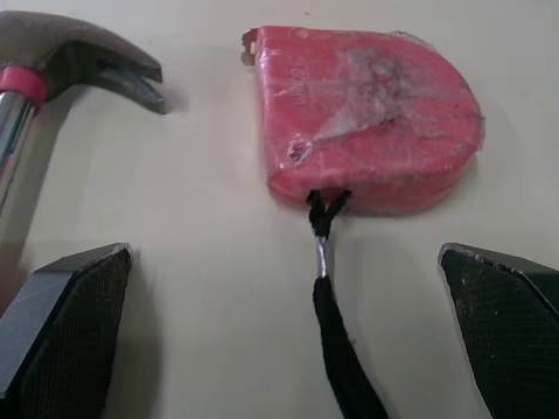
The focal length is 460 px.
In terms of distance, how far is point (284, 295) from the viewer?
97 millimetres

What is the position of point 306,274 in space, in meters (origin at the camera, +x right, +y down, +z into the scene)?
(0.006, 0.014, 0.101)

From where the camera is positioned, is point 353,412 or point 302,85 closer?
point 353,412

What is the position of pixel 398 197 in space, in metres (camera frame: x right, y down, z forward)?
(0.028, -0.003, 0.112)

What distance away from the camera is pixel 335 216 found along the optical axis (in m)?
0.11

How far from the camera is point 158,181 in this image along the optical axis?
11.2 cm

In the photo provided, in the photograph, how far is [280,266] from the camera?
10.1 centimetres

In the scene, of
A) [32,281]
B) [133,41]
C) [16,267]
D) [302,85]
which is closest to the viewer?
[32,281]

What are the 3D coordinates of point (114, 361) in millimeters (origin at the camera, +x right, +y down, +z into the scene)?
(-32, 30, 86)

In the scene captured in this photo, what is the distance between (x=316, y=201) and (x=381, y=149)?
0.75 inches

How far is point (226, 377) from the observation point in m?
0.09

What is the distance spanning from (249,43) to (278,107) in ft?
0.13

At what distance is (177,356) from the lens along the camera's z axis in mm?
87

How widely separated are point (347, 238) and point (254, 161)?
0.03 meters

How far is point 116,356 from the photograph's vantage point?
8.8 centimetres

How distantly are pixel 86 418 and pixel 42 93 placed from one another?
85 millimetres

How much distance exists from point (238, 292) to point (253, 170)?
35 mm

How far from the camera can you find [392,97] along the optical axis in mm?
119

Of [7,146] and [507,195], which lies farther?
[507,195]

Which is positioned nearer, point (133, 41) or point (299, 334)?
point (299, 334)

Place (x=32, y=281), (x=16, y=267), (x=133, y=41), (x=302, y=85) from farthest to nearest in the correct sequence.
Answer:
(x=133, y=41), (x=302, y=85), (x=16, y=267), (x=32, y=281)

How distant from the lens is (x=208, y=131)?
124 millimetres

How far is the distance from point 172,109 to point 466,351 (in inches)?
3.77
